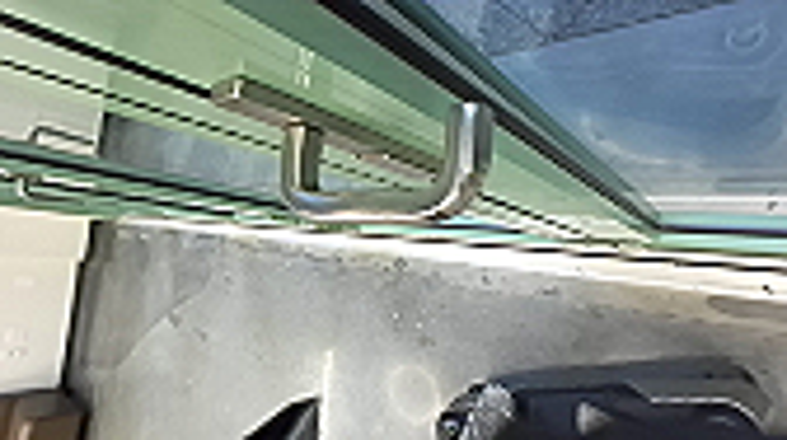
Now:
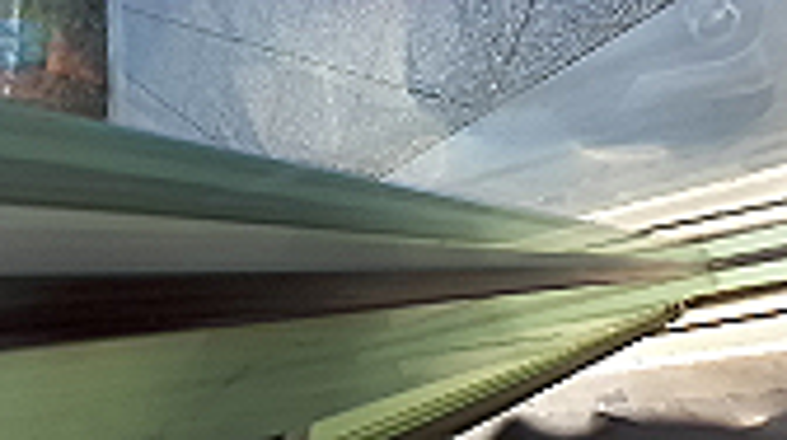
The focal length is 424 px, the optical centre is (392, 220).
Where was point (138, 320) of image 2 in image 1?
moved
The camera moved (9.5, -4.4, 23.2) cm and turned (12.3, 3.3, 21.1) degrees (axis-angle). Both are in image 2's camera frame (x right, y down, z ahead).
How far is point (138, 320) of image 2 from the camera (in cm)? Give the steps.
Match in image 1: it moved, so can't triangulate
Estimated depth: about 11.7 cm
